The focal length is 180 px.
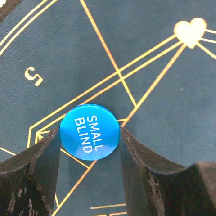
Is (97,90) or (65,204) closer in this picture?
(97,90)

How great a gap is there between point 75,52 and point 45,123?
0.070 metres

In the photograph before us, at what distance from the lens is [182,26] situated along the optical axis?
0.145 m

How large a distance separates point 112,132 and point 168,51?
0.268ft

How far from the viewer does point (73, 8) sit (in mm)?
142

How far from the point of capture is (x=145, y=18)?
14.4 cm

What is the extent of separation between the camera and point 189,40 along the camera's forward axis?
147mm

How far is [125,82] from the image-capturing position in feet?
0.509

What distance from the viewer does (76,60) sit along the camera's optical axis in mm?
151

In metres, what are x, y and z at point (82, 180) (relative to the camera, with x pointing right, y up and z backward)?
(-0.026, -0.072, -0.174)

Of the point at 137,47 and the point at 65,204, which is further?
the point at 65,204

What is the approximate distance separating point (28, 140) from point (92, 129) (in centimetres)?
7.3

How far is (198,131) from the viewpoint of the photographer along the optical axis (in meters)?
0.163

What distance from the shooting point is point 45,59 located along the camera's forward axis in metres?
0.151

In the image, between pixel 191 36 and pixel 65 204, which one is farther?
pixel 65 204

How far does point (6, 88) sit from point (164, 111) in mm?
144

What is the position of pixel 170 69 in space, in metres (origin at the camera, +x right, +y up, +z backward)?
(0.053, 0.032, -0.152)
